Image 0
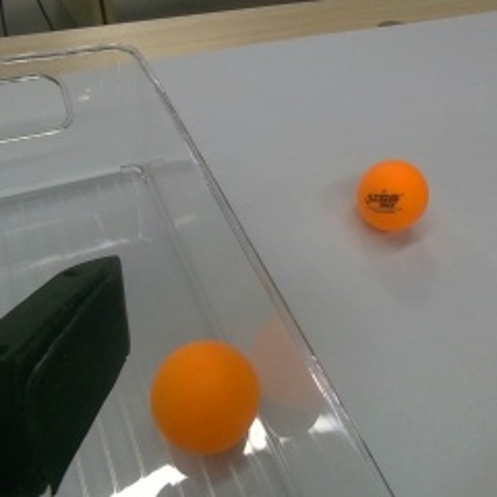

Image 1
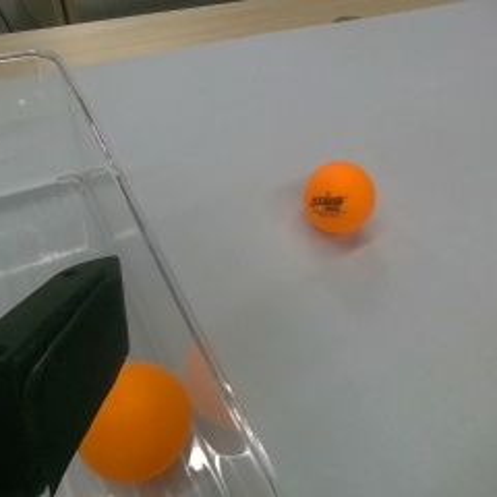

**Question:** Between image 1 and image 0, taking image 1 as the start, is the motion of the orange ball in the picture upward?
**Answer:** No.

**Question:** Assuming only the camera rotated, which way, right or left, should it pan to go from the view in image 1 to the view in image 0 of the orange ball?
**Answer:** Right.

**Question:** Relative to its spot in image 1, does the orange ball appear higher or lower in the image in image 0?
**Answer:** Lower.

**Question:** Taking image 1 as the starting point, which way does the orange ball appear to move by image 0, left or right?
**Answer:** Left.

